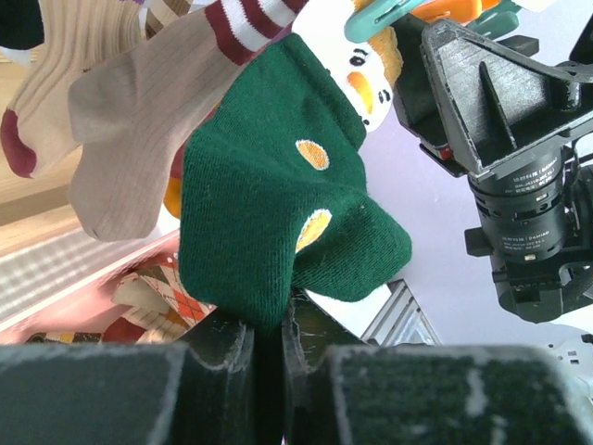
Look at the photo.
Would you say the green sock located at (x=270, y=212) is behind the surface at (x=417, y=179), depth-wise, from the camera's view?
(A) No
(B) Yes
(A) No

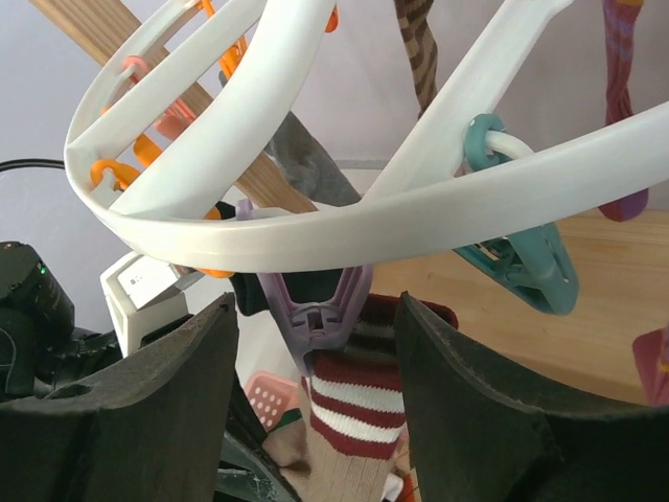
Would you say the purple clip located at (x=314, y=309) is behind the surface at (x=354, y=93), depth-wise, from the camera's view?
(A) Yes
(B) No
(B) No

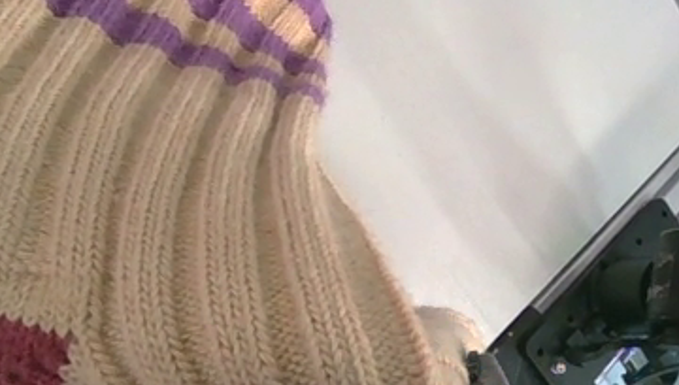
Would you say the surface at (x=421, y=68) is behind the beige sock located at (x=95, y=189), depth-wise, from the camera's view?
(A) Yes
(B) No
(A) Yes

